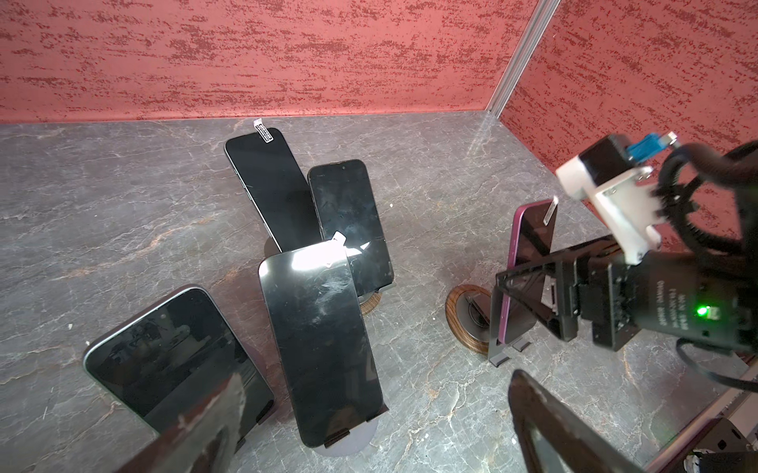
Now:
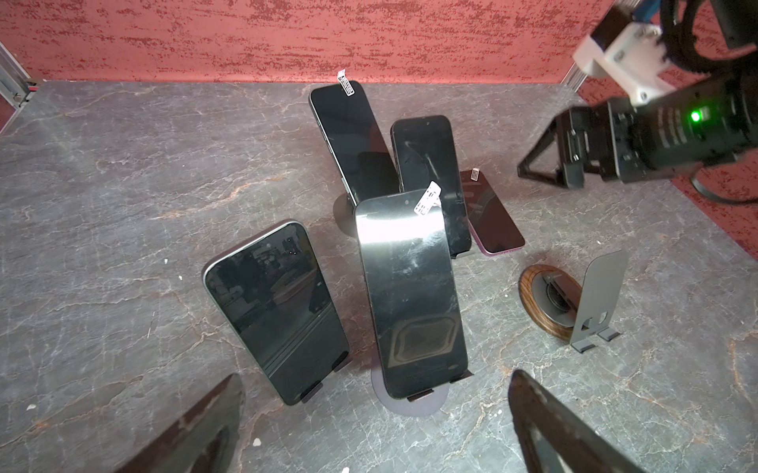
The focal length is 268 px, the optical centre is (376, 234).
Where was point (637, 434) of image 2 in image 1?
hidden
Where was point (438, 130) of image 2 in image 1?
[354, 174]
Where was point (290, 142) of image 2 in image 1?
[220, 181]
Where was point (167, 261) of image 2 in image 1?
[72, 327]
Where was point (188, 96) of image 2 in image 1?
[104, 138]
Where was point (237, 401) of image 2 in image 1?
on the gripper
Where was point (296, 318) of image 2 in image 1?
[205, 381]
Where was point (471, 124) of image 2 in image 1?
[403, 153]
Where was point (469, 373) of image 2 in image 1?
[385, 407]
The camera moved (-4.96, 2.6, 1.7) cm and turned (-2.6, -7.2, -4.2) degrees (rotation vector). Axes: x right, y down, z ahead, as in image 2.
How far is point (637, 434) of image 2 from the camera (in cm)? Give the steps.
Same point in image 1: hidden, so can't triangulate
Estimated depth ≈ 27.3 cm
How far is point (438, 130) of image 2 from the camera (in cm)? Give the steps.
Same point in image 1: (354, 174)
Lens distortion: small
Corrected for the turn = (354, 174) rotated by (2.6, 7.2, 4.2) degrees = (393, 161)
Shift in x = 393 − 438 = -45 px
Pixels from centre = 393 − 376 = 17 px
Depth = (focal length × move right − pixels from centre × move ahead) / shift = (268 × (-4.96) − 17 × 1.7) / (-45) = (-1329.28 − 28.9) / (-45) = -1358.18 / (-45) = 30.2 cm
